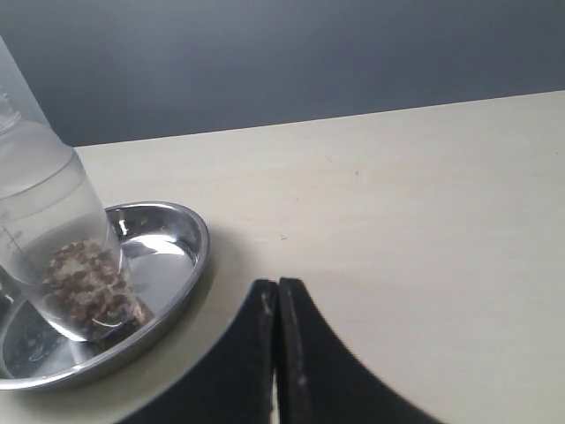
Tell me if the surface at [463, 230] is farther away than the surface at [357, 118]. Answer in JSON.
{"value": false}
What's the depth of the surface at [471, 115] in this frame, in cm? Answer in JSON.
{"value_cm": 54.7}
Camera distance of the surface at [109, 266], in cm? Answer in JSON.
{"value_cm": 34.0}
Is the surface at [227, 61] less than 200 cm from the camera? Answer in JSON.
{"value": true}
dist the surface at [227, 61] to the surface at [352, 38], in cm? Answer in JSON.
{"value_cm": 24.6}
Let me check the distance from the surface at [443, 65] to the surface at [463, 230]. Give it in cm. Answer in JSON.
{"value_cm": 50.9}
